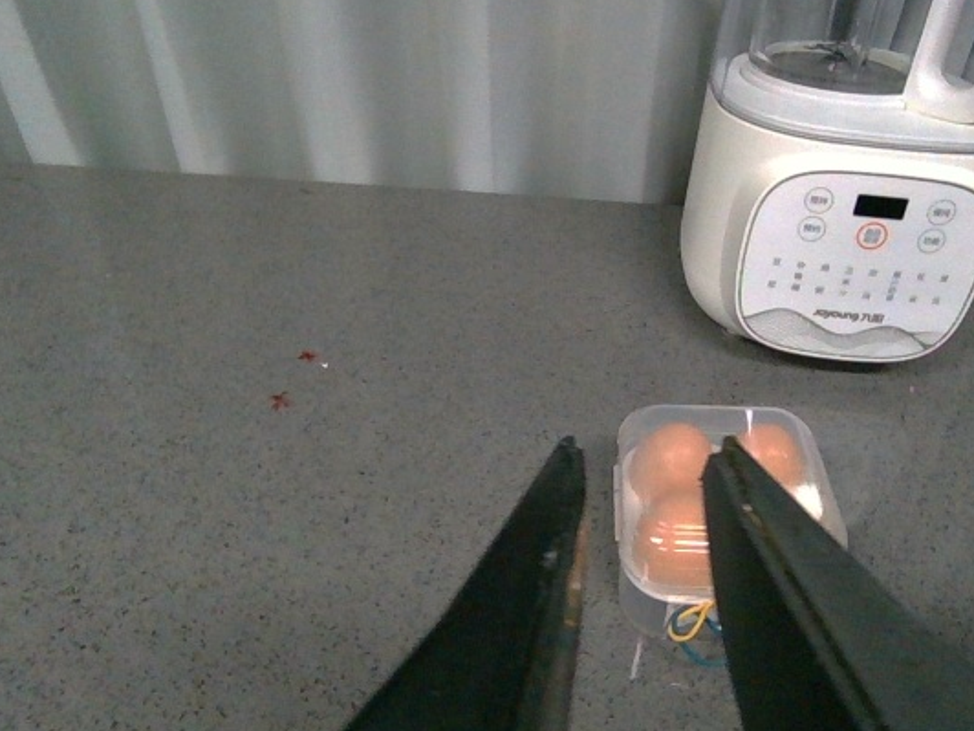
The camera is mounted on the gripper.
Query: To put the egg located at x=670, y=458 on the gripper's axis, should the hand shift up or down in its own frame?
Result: Down.
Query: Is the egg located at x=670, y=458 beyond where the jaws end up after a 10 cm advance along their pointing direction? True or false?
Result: True.
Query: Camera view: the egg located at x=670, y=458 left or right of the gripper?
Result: right
